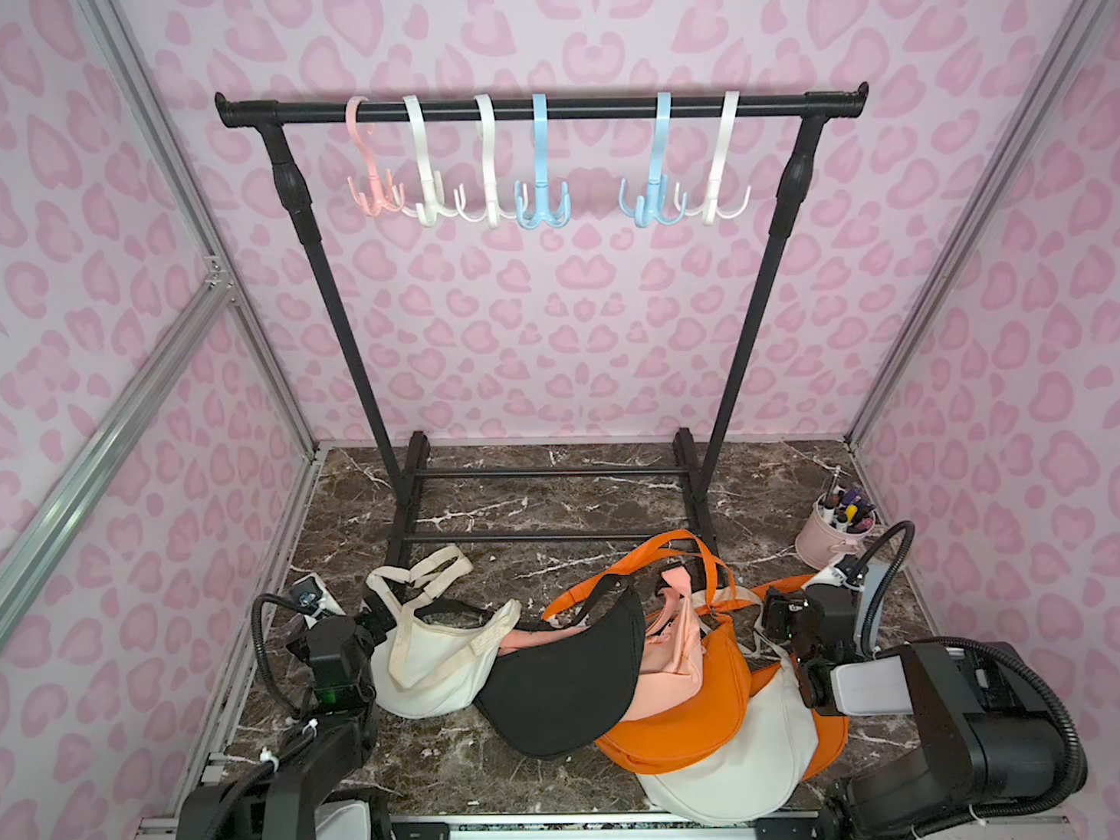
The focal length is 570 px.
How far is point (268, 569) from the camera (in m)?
1.092
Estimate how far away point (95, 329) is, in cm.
71.5
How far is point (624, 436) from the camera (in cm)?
125.1
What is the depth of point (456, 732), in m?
0.851
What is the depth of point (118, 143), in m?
0.743
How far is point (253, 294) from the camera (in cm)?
100.5
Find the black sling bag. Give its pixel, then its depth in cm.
(554, 691), 85.4 cm
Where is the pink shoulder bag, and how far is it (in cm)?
(672, 665), 82.0 cm
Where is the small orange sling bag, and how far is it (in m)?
(704, 736), 0.791 m
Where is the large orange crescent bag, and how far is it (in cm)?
(832, 730), 79.9 cm
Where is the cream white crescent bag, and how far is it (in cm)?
(770, 757), 78.6 cm
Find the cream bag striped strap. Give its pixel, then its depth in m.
(420, 667), 0.898 m
